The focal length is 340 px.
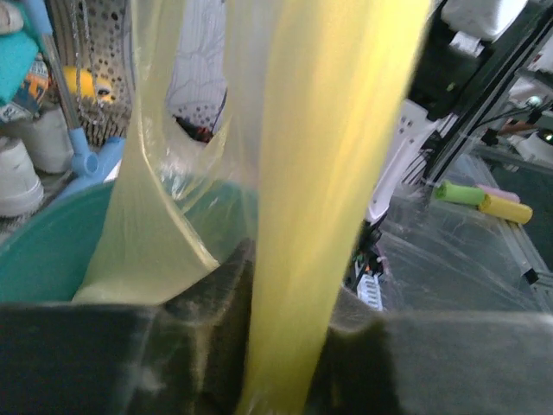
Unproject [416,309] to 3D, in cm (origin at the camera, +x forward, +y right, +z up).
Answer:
(62.9, 26.2, -18.1)

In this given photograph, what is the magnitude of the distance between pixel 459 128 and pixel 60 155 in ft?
2.721

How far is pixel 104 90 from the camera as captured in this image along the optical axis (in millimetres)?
773

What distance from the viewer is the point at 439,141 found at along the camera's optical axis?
82.6 centimetres

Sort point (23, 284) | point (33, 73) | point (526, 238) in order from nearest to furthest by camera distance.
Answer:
point (23, 284) < point (33, 73) < point (526, 238)

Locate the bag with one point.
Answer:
(338, 156)

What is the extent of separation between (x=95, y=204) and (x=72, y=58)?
26.85 inches

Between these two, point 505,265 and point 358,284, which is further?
point 505,265

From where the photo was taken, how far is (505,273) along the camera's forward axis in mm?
769

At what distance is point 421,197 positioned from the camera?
886 millimetres

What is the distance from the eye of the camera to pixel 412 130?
1.699 feet

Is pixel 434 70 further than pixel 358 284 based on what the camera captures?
No

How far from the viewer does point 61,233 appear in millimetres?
258

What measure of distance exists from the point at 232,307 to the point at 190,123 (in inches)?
32.99

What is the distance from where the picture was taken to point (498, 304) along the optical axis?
69.6 centimetres

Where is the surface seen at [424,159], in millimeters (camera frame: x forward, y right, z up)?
(862, 382, 137)

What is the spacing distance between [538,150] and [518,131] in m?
0.103

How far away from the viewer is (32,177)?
505 mm
